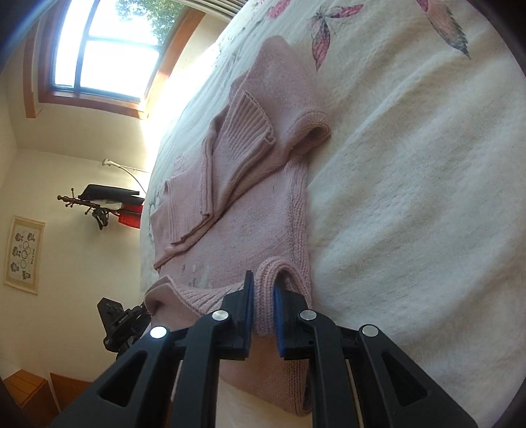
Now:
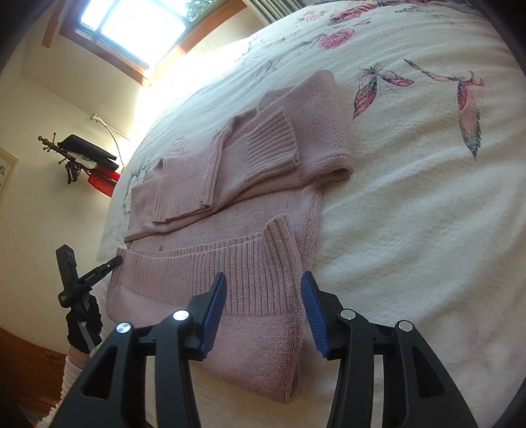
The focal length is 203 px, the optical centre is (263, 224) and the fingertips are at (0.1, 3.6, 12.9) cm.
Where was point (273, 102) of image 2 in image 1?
[238, 90]
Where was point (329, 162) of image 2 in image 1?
[297, 126]
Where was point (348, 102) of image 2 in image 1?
[307, 56]
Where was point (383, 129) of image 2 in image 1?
[349, 66]
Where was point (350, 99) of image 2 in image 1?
[308, 52]
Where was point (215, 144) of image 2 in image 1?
[203, 151]
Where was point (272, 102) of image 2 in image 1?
[237, 90]
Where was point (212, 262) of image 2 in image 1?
[220, 271]
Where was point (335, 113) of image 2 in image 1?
[293, 73]
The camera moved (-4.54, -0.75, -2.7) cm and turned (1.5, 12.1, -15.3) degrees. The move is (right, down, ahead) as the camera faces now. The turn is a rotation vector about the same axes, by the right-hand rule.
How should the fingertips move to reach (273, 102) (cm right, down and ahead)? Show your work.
In image 1: (238, 90)
Lens distortion: significant, but it mostly cancels in the depth
Without the rotation = (238, 90) rotated by (-1.5, -12.1, 15.3) degrees = (231, 86)
Shift in x = 231 - 273 = -42 px
Pixels from centre = 231 - 263 = -32 px
Depth = (focal length · move right - pixels from centre · move ahead) / shift = (203 · (-4.54) - (-32) · (-2.7)) / (-42) = (-921.62 - 86.4) / (-42) = -1008.02 / (-42) = 24.0 cm
Right of the camera ≈ 1.4 cm
Down from the camera ≈ -16.6 cm
From the fingertips = (right, down, depth) - fingertips = (1.4, -16.6, 24.0) - (0.1, 3.6, 12.9) = (1.3, -20.2, 11.1) cm
If I closed now, would that point be between the fingertips? no
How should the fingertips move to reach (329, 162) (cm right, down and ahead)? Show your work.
In image 1: (297, 126)
Lens distortion: small
Without the rotation = (297, 126) rotated by (-1.5, -12.1, 15.3) degrees = (277, 141)
Shift in x = 277 - 329 = -52 px
Pixels from centre = 277 - 263 = 14 px
Depth = (focal length · move right - pixels from centre · move ahead) / shift = (203 · (-4.54) - 14 · (-2.7)) / (-52) = (-921.62 - (-37.8)) / (-52) = -883.82 / (-52) = 17.0 cm
Right of the camera ≈ 6.0 cm
Down from the camera ≈ -5.6 cm
From the fingertips = (right, down, depth) - fingertips = (6.0, -5.6, 17.0) - (0.1, 3.6, 12.9) = (5.9, -9.2, 4.1) cm
If I closed now, would that point be between the fingertips? no
